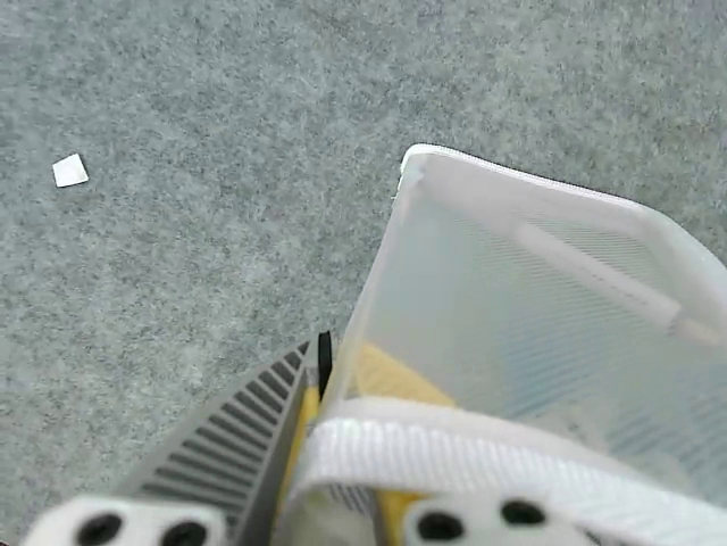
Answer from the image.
As far as I can tell, the spot at pixel (211,132) is 0.228 m from the camera.
The estimated distance from the spot at pixel (181,163) to the spot at pixel (267,308) is 0.077 m.
From the lens, the spot at pixel (653,181) is about 0.246 m away.
As far as I can tell, the spot at pixel (267,308) is 0.246 m from the camera.
From the lens, the spot at pixel (603,157) is about 0.242 m away.
Seen from the camera, the spot at pixel (274,437) lies at a depth of 0.073 m.
The spot at pixel (181,163) is at a depth of 0.230 m.
The distance from the camera to the spot at pixel (19,259) is 0.233 m.
